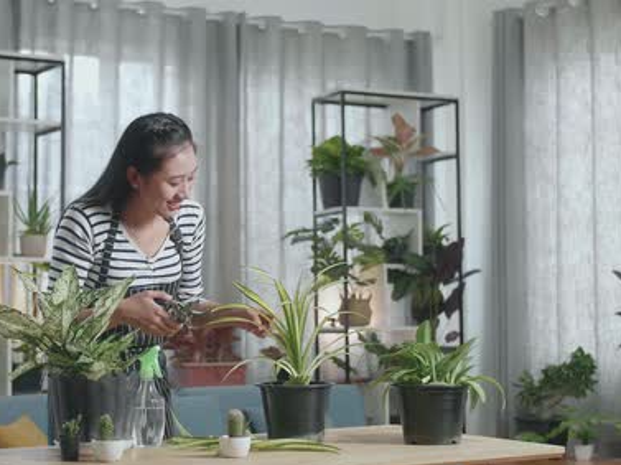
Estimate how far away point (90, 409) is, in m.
2.133
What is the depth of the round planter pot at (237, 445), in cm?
223.8
